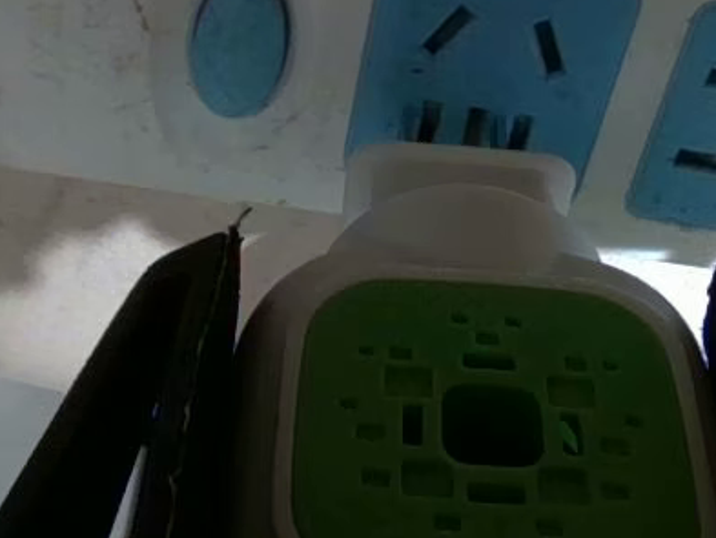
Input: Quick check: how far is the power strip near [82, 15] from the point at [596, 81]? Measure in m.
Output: Estimated: 0.068 m.
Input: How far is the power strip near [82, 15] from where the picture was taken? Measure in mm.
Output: Maybe 157 mm.
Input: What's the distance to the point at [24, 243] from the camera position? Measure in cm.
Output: Looks like 21.4 cm.
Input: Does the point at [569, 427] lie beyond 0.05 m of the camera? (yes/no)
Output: yes
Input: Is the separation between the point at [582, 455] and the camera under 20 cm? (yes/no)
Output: yes
